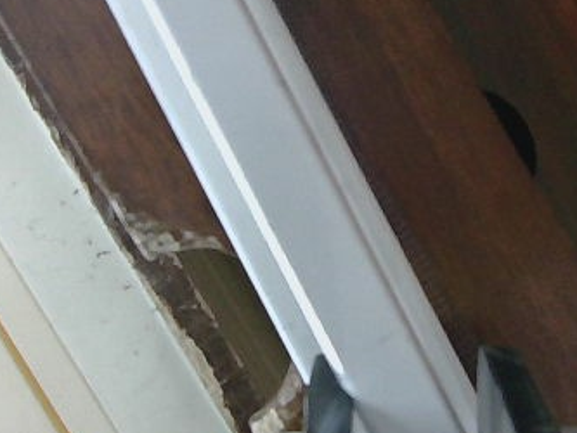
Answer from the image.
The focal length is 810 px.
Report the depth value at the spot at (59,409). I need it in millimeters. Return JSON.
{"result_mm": 228}
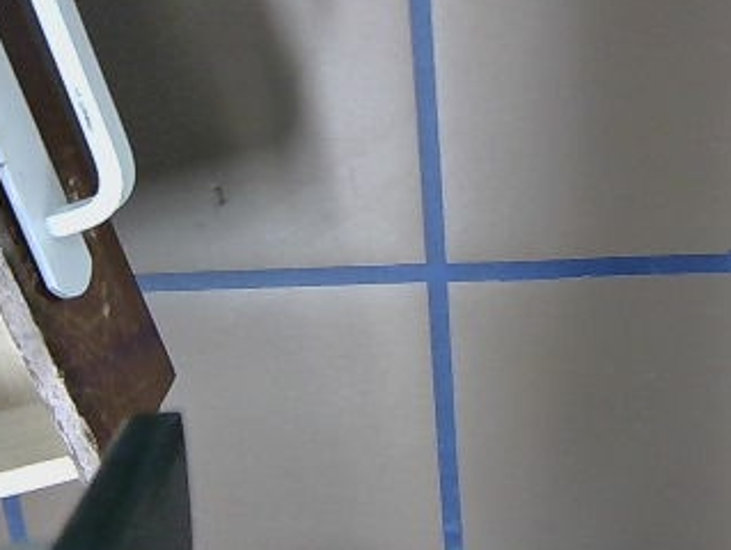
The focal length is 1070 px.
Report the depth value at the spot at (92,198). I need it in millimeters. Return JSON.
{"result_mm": 334}
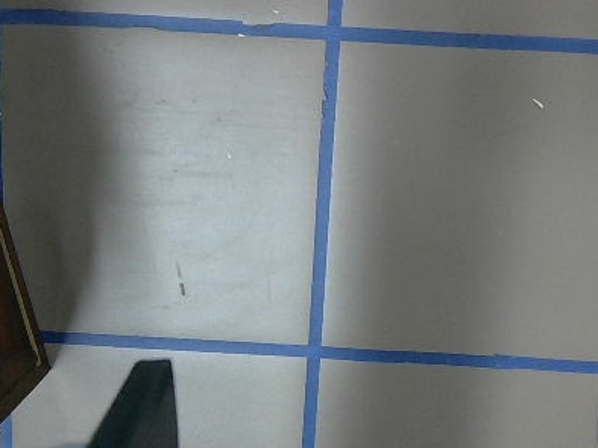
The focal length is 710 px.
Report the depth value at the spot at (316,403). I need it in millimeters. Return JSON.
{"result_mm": 548}
